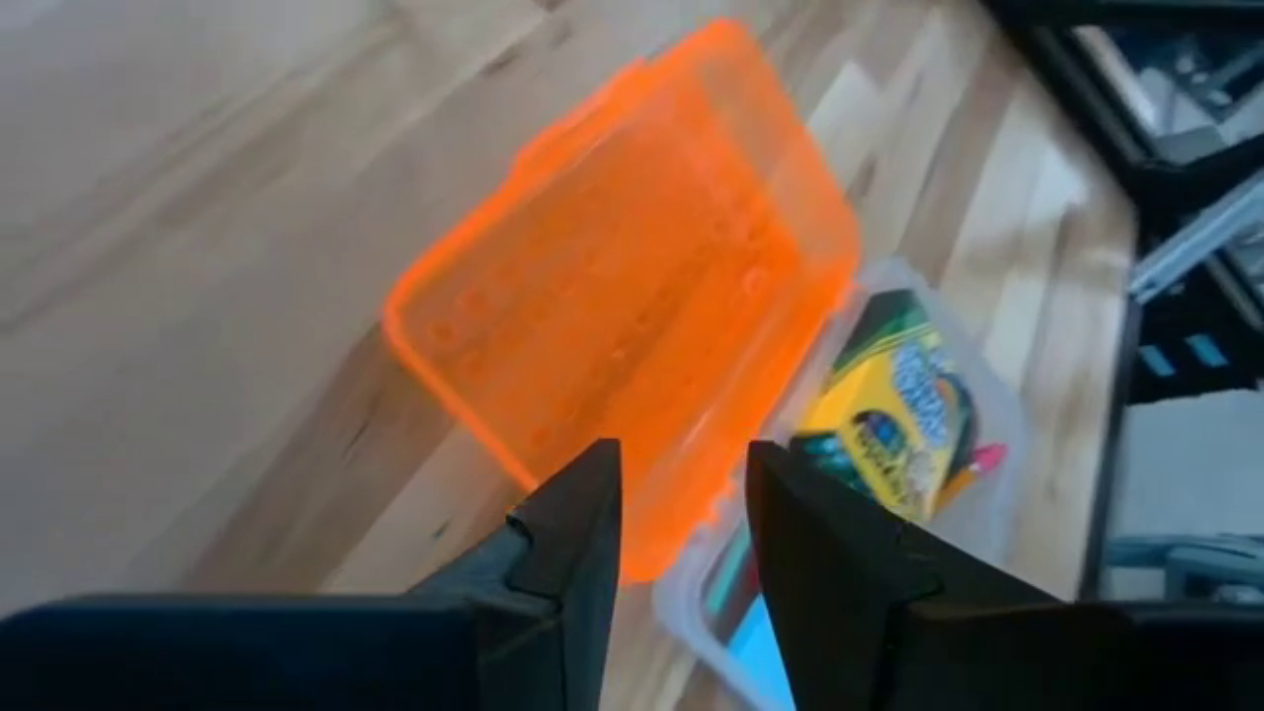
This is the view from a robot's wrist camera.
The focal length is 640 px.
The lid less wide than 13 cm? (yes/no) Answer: no
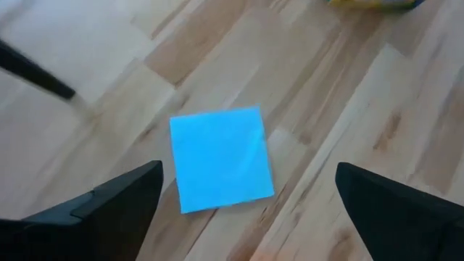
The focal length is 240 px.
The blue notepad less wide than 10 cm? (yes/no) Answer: yes
